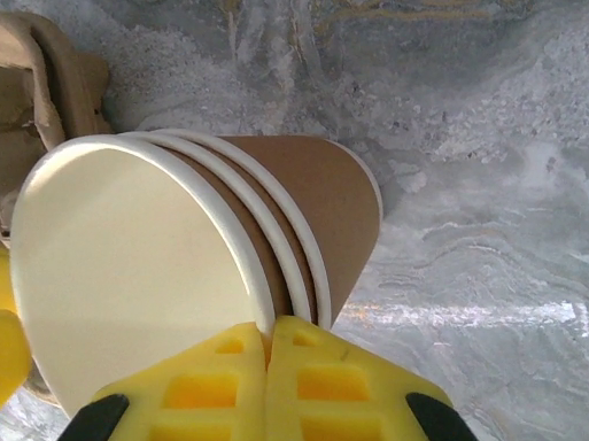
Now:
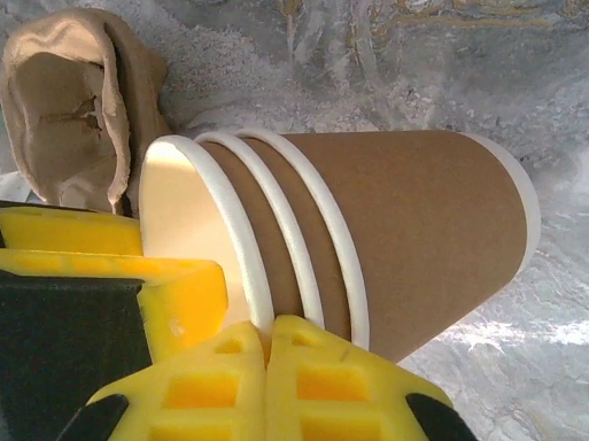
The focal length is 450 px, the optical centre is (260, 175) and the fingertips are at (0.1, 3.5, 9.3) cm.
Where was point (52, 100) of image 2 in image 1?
out of view
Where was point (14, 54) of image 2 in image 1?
out of view
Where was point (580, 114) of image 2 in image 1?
[524, 106]
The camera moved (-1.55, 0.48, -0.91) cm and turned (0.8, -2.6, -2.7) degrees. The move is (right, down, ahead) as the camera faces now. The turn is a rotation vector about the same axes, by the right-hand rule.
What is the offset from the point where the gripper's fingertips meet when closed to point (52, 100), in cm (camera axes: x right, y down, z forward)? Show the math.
Same point in image 1: out of view, so can't triangulate
Estimated depth ≈ 27.1 cm
Right of the camera ≈ -12.7 cm
Down from the camera ≈ -4.5 cm
From the fingertips = (right, down, depth) − fingertips = (-12.7, -4.5, 27.1) − (0.1, 3.5, 9.3) = (-12.8, -8.0, 17.8) cm
Between the fingers? no
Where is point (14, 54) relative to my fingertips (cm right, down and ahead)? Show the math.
Same point in image 1: out of view, so can't triangulate
Estimated depth ≈ 25.3 cm
Right of the camera ≈ -14.0 cm
Down from the camera ≈ -6.9 cm
From the fingertips = (right, down, depth) − fingertips = (-14.0, -6.9, 25.3) − (0.1, 3.5, 9.3) = (-14.1, -10.4, 16.0) cm
Between the fingers? no
